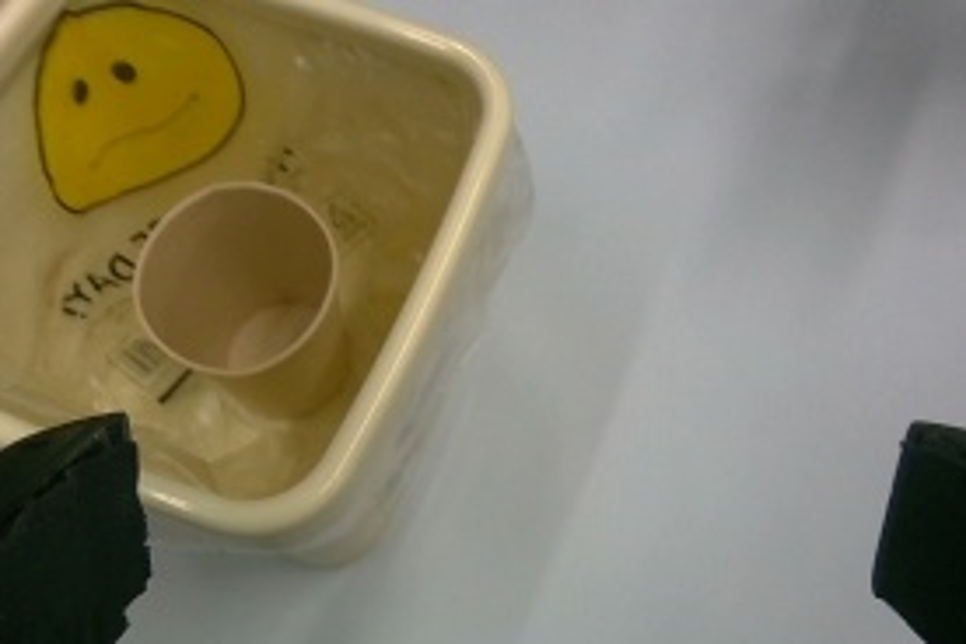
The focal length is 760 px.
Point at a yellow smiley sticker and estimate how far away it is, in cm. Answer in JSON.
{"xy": [134, 78], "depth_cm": 26.4}
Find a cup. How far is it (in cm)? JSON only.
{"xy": [239, 260], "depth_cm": 31.4}
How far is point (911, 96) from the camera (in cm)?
38.7
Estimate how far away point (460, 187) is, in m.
0.208
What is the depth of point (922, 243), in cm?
36.3
